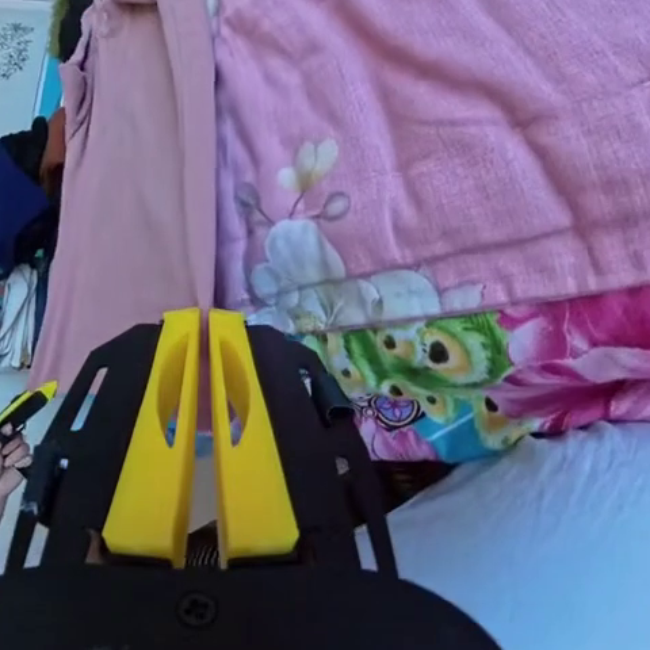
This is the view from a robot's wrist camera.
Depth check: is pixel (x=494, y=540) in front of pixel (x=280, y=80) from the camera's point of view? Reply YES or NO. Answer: YES
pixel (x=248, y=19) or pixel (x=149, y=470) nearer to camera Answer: pixel (x=149, y=470)
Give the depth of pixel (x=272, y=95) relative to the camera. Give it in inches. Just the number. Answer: 9
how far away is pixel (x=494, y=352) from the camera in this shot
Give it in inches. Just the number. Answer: 7
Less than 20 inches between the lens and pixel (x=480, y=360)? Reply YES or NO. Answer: YES
